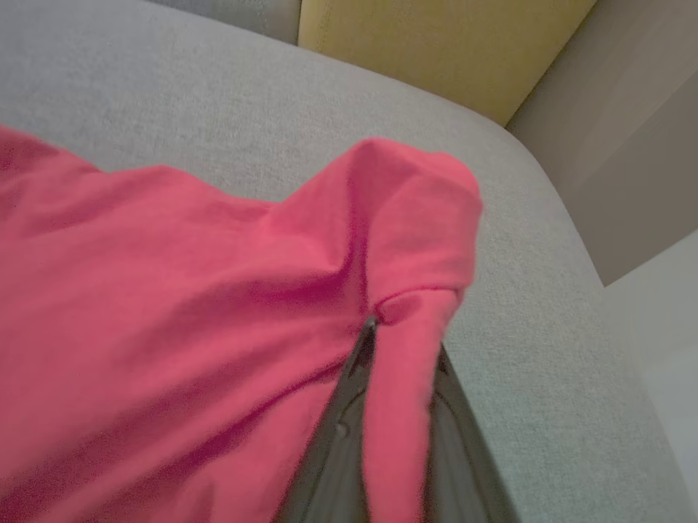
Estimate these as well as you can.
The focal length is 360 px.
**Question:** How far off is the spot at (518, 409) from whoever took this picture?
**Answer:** 197 mm

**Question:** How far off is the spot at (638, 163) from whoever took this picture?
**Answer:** 368 mm

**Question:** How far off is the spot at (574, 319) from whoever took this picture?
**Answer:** 265 mm

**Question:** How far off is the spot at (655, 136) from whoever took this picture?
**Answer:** 341 mm

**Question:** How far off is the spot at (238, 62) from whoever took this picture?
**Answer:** 318 mm

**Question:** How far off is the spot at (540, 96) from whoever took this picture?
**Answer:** 499 mm

